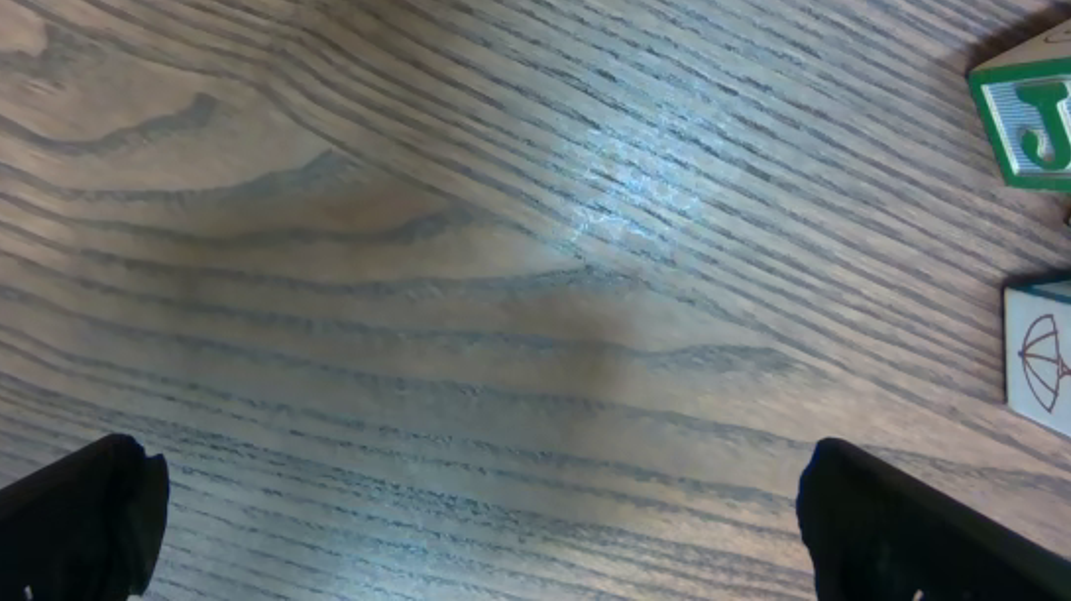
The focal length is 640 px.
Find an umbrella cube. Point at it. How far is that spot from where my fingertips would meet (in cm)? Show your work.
Where the fingertips would meet: at (454, 474), depth ≈ 9.5 cm
Umbrella cube: at (1046, 346), depth ≈ 14.0 cm
Forward = object depth − fingertip depth = 14.0 − 9.5 = 4.5 cm
Right of the fingertips ≈ 13.1 cm
Down from the fingertips ≈ -1.2 cm
Distance = √(forward² + right² + down²) = √(4.5² + 13.1² + (-1.2)²) = 13.9 cm
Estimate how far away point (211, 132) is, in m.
0.144
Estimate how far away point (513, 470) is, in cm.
15.6
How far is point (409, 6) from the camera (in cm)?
14.0
